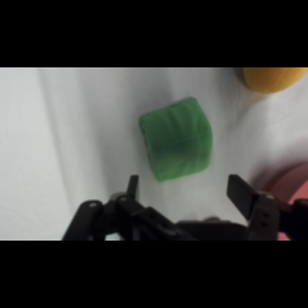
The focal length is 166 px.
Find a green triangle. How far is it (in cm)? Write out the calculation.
Pixel: (176, 138)
Edges: (169, 106), (187, 173)
Span in pixels = sqrt((187 - 169)**2 + (173 - 106)**2) = 69 px
Actual span ~ 9.0 cm
Distance = focal length * actual span / span in pixels = 166 * 9.0 / 69 = 21.7 cm
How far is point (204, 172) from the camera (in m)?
0.242
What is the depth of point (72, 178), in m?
0.235
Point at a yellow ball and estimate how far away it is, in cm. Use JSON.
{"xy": [275, 77], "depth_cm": 17.9}
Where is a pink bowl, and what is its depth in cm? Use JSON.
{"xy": [297, 193], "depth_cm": 18.7}
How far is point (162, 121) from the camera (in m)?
0.202
